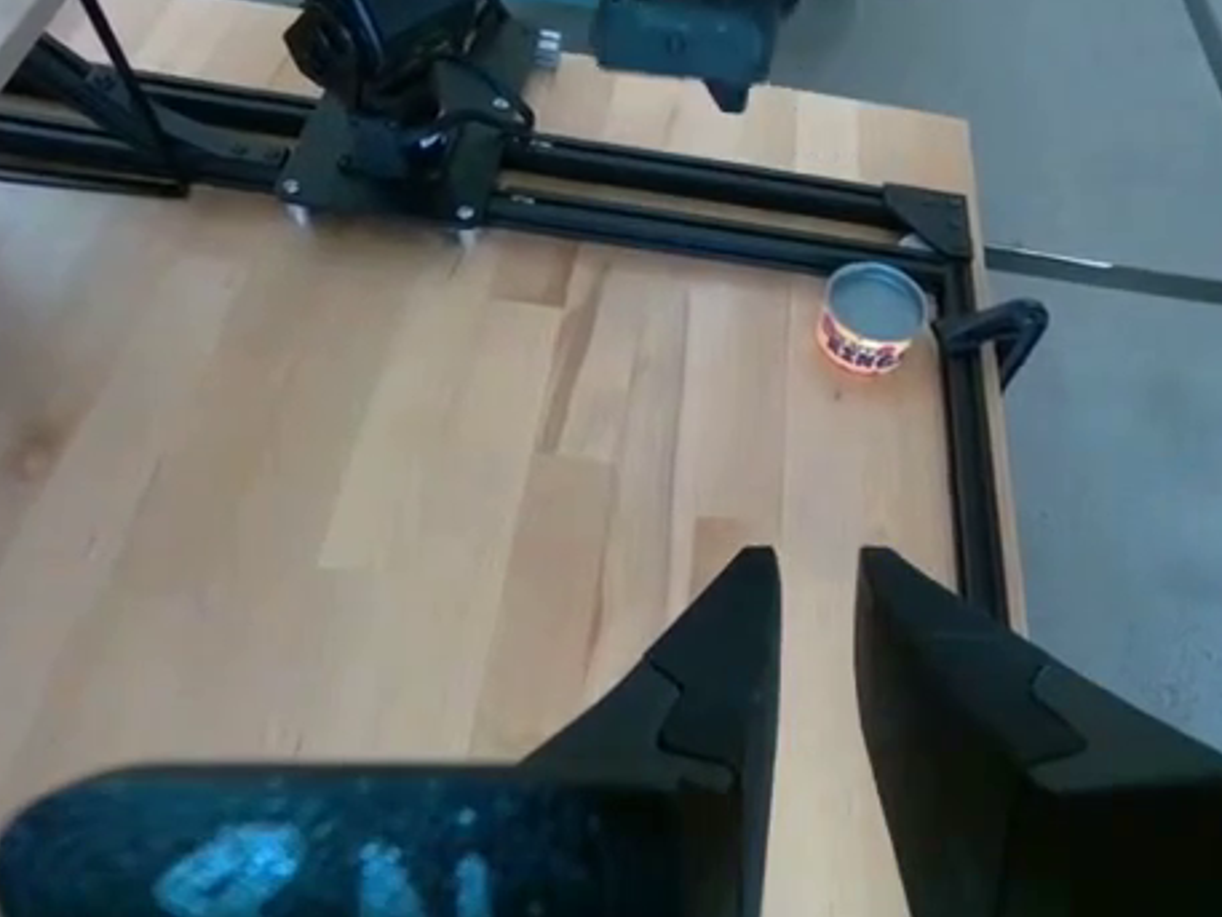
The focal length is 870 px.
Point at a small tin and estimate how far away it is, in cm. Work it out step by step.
Pixel: (873, 306)
Endpoints: (827, 296), (911, 338)
Size in the image = √((911 - 827)² + (338 - 296)²) = 94 px
True size ≈ 5.8 cm
Distance from the camera = focal length · true size / size in the image = 870 · 5.8 / 94 = 53.7 cm
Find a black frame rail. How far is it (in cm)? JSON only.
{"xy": [94, 126], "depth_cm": 53.8}
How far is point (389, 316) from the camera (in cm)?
51.9
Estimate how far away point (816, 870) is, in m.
0.388
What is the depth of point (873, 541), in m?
0.482
